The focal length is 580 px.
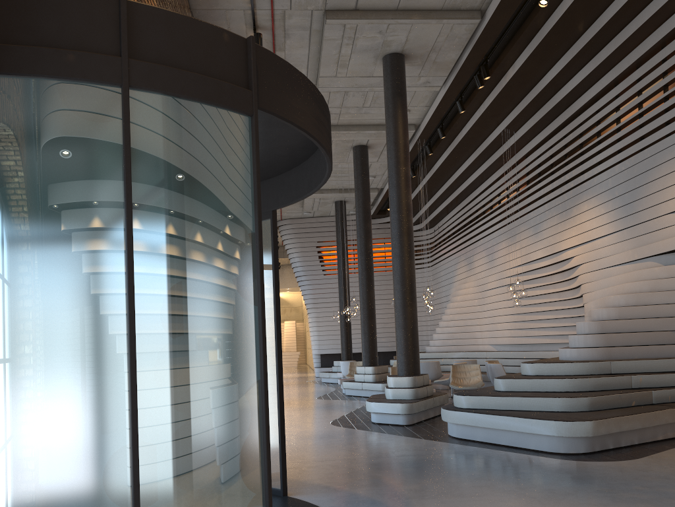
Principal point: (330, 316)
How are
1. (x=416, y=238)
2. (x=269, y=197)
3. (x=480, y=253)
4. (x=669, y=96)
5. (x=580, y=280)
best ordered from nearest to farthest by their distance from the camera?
(x=269, y=197) → (x=669, y=96) → (x=580, y=280) → (x=480, y=253) → (x=416, y=238)

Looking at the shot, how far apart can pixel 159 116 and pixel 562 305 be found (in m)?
11.2

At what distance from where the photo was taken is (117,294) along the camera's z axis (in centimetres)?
238

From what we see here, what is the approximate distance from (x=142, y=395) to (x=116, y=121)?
3.75ft

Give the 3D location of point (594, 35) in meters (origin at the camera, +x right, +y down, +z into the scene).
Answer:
(3.84, -4.08, 8.47)

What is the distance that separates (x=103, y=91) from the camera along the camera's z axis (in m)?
2.40

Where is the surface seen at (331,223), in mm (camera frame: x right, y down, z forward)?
(44, -3548, 22202)

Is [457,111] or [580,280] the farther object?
[457,111]

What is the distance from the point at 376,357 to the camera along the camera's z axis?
45.2ft

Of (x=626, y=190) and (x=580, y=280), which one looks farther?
(x=580, y=280)

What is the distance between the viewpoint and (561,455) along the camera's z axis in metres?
6.18

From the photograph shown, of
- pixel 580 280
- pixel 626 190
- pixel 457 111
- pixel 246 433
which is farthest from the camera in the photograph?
pixel 457 111

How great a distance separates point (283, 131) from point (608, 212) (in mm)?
7499

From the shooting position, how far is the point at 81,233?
2.34 metres

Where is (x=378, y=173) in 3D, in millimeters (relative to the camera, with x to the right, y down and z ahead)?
(1369, -4138, 16820)

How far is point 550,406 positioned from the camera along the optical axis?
22.2 ft

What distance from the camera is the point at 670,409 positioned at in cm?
670

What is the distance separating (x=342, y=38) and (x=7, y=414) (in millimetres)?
8393

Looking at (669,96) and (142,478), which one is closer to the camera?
(142,478)

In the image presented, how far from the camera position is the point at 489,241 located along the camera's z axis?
1511 cm

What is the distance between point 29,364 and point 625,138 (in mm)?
9297

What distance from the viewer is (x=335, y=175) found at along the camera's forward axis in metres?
16.9

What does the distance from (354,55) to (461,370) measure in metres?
6.09
